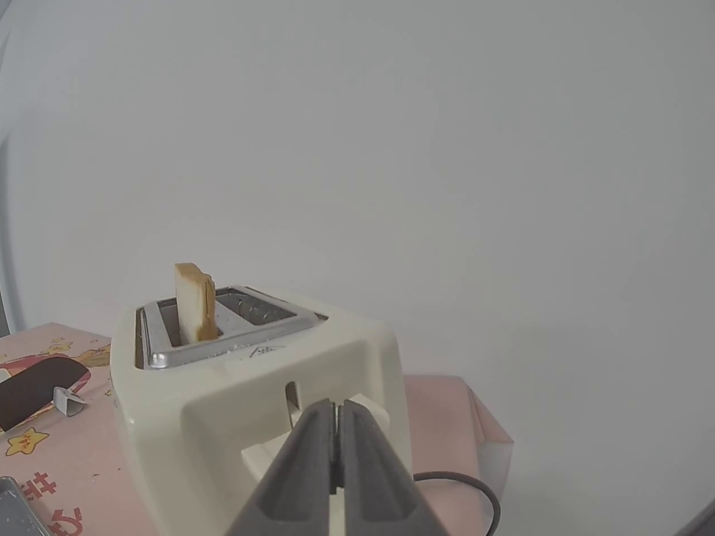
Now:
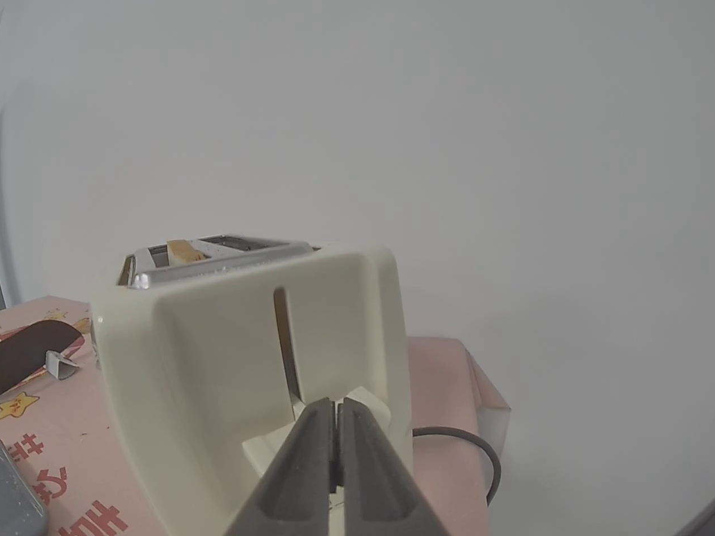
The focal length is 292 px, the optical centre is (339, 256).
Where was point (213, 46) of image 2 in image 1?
[214, 86]
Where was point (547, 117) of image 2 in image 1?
[544, 156]
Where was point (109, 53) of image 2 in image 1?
[111, 87]
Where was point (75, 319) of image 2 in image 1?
[79, 351]
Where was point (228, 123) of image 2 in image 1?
[230, 164]
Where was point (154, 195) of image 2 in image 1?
[158, 232]
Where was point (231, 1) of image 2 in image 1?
[231, 41]
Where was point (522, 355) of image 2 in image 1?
[523, 389]
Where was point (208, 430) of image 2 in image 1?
[231, 505]
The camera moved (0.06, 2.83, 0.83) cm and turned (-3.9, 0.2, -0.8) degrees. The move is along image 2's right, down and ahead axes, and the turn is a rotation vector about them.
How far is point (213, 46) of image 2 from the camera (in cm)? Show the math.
In image 1: (214, 86)
Lens distortion: too large to triangulate
Depth by eye ≈ 37.3 cm
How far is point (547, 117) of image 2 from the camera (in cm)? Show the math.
In image 1: (544, 156)
Lens distortion: too large to triangulate
Depth by eye ≈ 28.1 cm
